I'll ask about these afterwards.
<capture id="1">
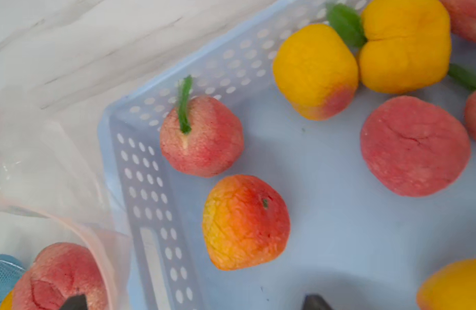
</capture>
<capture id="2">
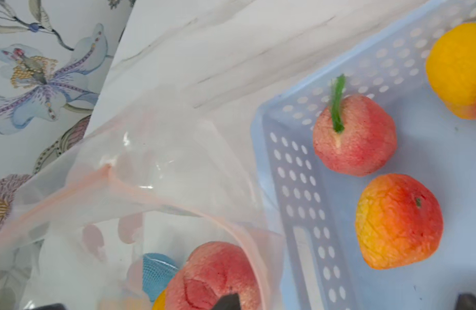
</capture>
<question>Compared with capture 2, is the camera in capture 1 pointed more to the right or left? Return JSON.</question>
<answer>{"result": "right"}</answer>
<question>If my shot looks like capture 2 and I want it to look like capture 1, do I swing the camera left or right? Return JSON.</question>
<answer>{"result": "right"}</answer>
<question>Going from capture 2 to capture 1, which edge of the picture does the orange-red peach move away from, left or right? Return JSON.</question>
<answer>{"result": "right"}</answer>
